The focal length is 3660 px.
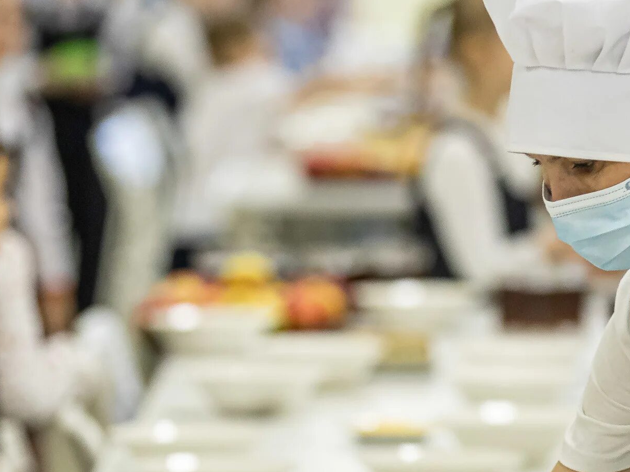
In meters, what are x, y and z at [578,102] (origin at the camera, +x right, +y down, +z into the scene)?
(0.25, -0.13, 3.48)

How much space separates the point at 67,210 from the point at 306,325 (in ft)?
25.8

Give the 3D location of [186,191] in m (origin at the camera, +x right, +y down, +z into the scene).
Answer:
(-0.59, -0.20, 16.84)

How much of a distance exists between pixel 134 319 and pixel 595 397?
7440mm

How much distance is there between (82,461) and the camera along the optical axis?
26.1 feet

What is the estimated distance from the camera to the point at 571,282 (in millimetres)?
9585

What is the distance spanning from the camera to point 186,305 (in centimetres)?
974

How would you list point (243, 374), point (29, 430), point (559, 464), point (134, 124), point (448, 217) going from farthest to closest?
point (134, 124) → point (448, 217) → point (29, 430) → point (243, 374) → point (559, 464)

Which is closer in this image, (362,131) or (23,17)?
(23,17)

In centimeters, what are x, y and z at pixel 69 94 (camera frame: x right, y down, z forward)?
(-112, -64, 1671)

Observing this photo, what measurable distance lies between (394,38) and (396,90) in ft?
26.6

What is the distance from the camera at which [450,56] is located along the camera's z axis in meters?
10.8

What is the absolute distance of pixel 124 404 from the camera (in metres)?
10.2

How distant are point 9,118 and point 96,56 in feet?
11.4

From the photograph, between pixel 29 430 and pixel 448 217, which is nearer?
pixel 29 430

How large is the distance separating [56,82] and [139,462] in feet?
34.5

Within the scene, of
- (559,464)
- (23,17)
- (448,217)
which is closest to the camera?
(559,464)

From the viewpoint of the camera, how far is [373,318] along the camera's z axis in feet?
32.0

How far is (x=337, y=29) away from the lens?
27.2 m

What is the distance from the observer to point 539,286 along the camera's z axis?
9405mm

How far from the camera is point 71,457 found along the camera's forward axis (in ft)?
28.5

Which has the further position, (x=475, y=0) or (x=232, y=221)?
(x=232, y=221)

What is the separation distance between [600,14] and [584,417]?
70 cm
